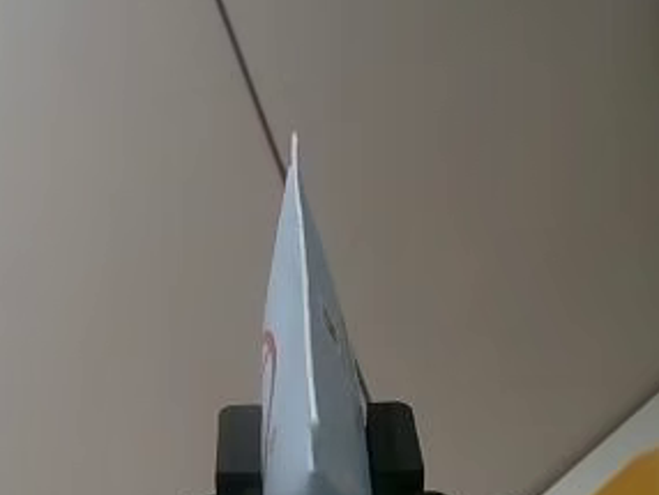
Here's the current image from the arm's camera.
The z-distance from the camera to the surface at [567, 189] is 729 millimeters.
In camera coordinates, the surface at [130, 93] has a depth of 507 millimeters.
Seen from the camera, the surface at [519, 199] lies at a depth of 698 millimeters.
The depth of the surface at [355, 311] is 615 millimeters.
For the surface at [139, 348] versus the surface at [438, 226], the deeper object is the surface at [438, 226].
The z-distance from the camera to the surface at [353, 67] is 596 millimeters.
